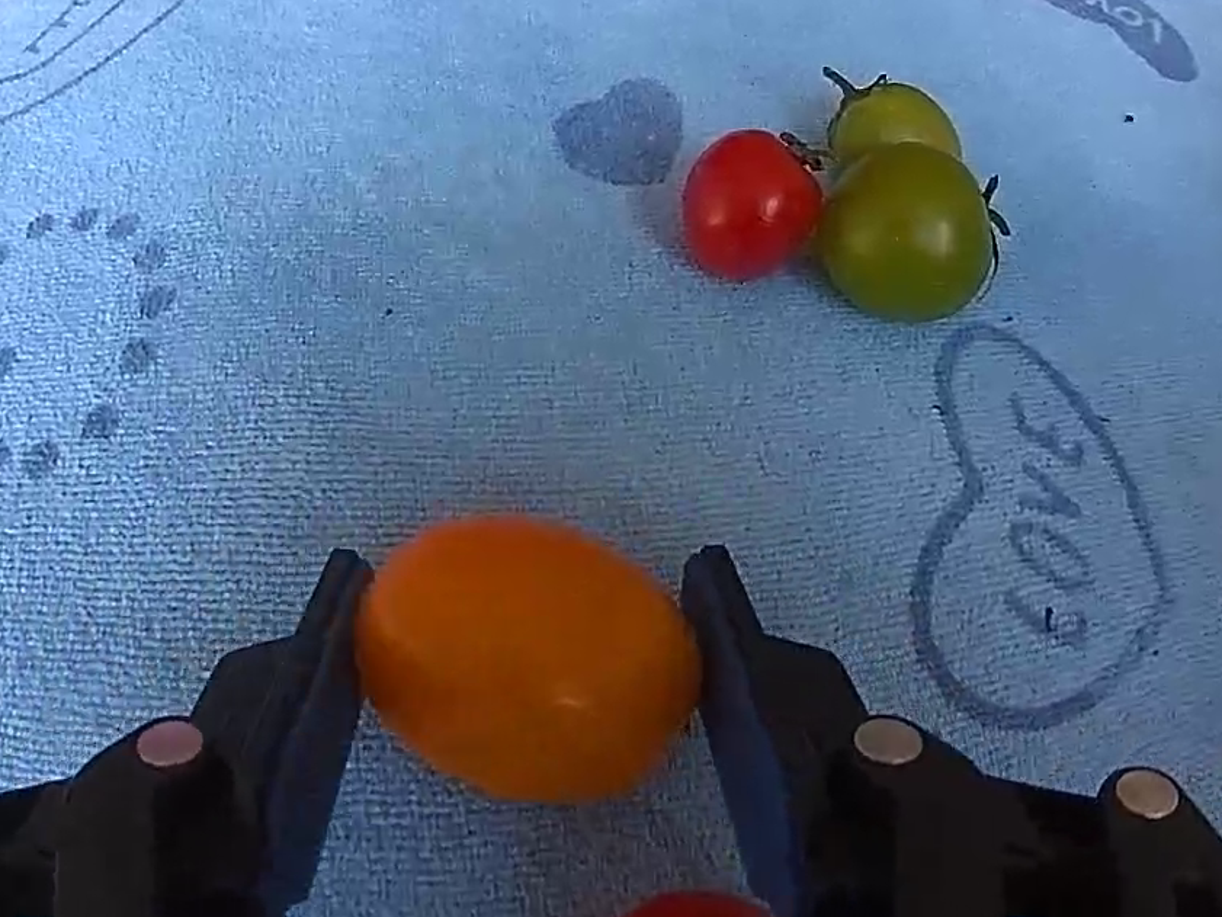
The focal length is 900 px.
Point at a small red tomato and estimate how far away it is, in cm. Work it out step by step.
Pixel: (751, 199)
Opposite edges: (693, 259), (796, 156)
Size in the image = sqrt((796 - 693)^2 + (259 - 156)^2) = 146 px
Actual size: about 2.8 cm
Distance from the camera = focal length * actual size / size in the image = 900 * 2.8 / 146 = 17.3 cm
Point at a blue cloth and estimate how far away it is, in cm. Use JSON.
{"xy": [154, 233], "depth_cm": 17.3}
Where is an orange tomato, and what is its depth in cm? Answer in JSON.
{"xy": [525, 653], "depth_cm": 9.5}
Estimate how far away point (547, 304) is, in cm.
16.6
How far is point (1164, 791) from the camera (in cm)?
6.1
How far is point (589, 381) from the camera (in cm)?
15.6
